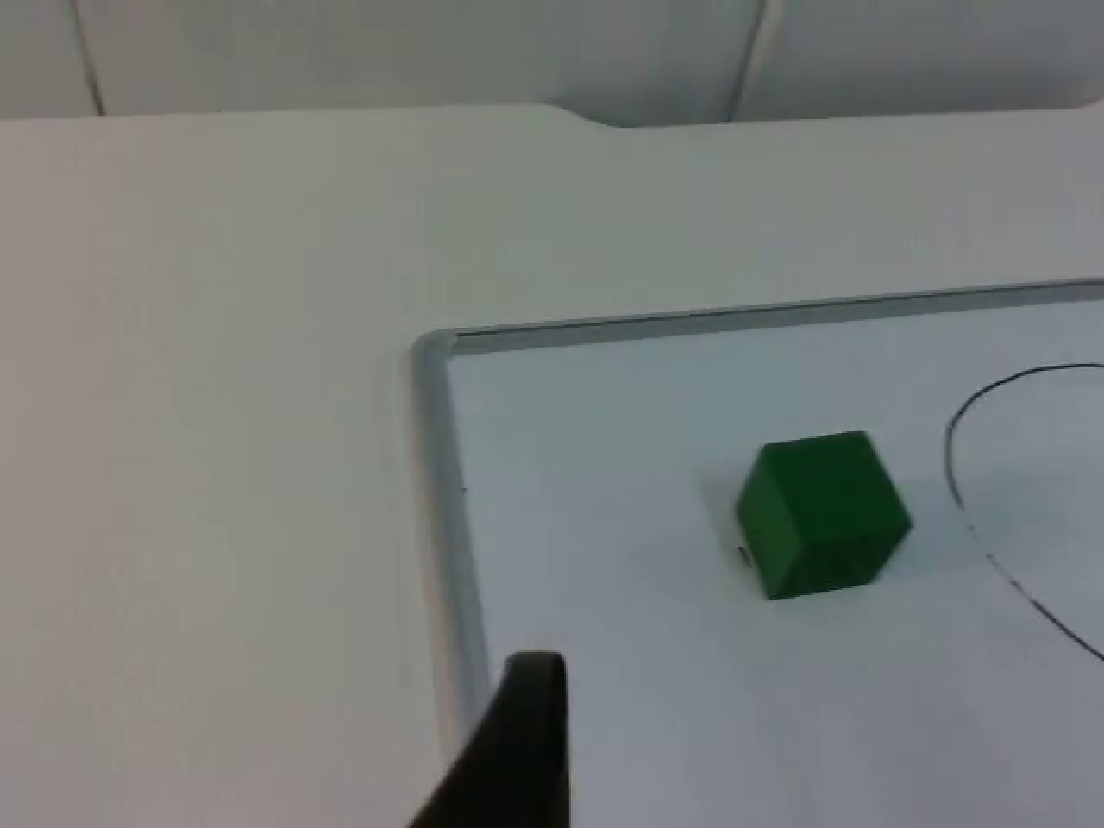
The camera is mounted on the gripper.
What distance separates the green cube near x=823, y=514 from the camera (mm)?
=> I'd estimate 426 millimeters.
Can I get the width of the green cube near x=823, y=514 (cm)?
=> 7.1 centimeters wide.
